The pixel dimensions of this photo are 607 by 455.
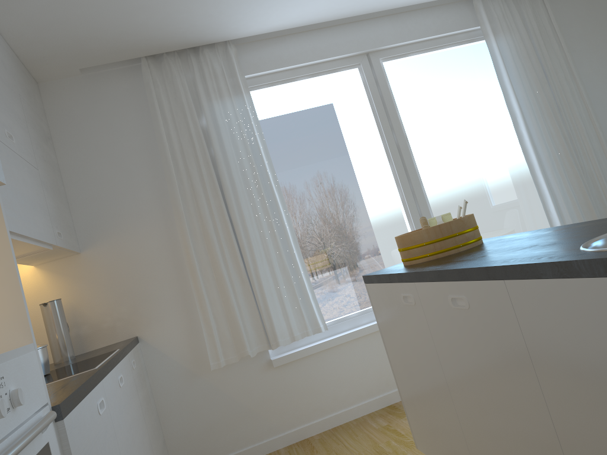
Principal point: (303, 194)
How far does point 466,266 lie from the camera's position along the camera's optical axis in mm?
1638

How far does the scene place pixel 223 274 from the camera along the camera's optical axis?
3361 mm

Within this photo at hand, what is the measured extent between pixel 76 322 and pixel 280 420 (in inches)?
56.0

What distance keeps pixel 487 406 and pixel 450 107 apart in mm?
2839

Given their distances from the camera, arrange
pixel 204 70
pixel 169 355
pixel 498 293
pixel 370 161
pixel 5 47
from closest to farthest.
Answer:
pixel 498 293 < pixel 5 47 < pixel 169 355 < pixel 204 70 < pixel 370 161

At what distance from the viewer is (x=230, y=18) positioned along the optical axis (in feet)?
11.0

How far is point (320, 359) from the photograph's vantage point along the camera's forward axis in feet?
11.5

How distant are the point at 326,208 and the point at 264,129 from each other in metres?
0.73

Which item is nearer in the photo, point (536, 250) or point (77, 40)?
point (536, 250)

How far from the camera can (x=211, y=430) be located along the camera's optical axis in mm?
3282

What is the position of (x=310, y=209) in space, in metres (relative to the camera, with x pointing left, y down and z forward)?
(-0.05, 0.11, 3.76)

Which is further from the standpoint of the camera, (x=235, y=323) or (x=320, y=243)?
(x=320, y=243)

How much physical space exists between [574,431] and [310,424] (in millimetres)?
2360

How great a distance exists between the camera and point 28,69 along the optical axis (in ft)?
10.5

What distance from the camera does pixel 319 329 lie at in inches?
135

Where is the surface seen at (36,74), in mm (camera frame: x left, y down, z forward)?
(1686, -755, 3313)

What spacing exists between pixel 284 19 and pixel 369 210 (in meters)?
1.47

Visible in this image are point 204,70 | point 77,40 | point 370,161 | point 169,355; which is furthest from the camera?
point 370,161

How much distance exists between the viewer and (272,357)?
3469 mm

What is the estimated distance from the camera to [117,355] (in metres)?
2.39

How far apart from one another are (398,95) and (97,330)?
2.69 meters

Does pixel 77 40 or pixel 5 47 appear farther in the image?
pixel 77 40

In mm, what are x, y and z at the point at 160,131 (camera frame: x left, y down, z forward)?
(941, -417, 3463)
